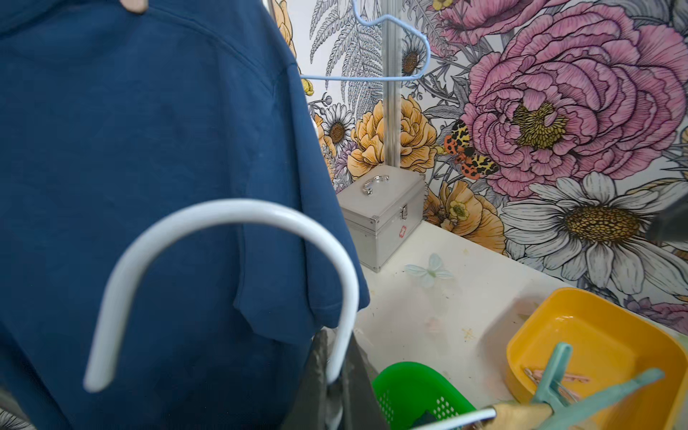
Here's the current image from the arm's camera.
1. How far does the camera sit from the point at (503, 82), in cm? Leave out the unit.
52.9
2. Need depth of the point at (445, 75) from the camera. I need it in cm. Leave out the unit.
61.4
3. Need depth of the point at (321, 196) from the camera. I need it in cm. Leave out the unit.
17.4
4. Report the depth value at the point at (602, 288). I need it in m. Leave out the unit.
0.542
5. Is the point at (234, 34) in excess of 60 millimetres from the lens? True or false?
true
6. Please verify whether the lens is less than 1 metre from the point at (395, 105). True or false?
true
